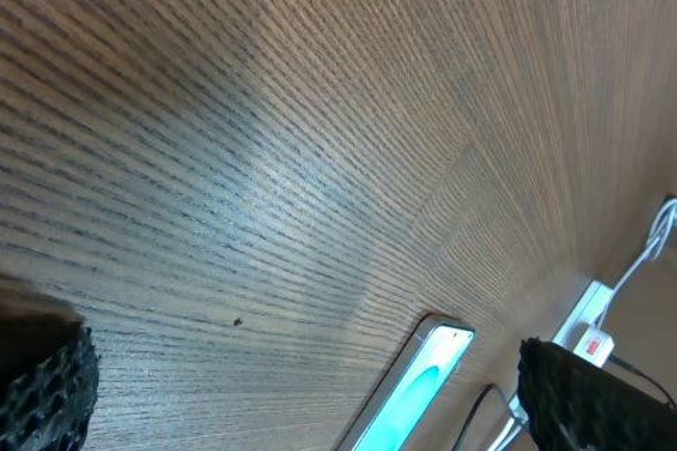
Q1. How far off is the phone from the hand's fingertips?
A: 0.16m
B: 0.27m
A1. A

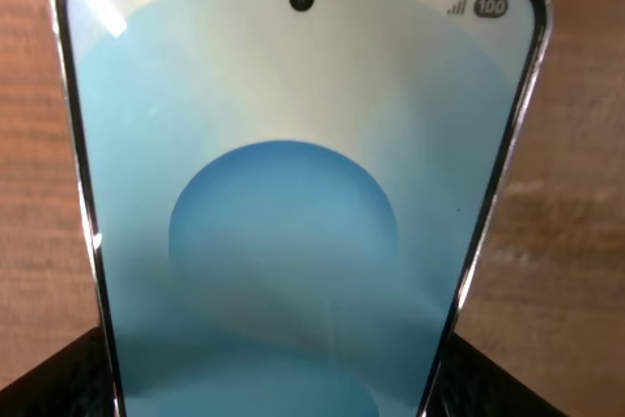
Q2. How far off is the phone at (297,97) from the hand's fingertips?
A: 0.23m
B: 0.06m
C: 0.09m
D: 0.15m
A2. B

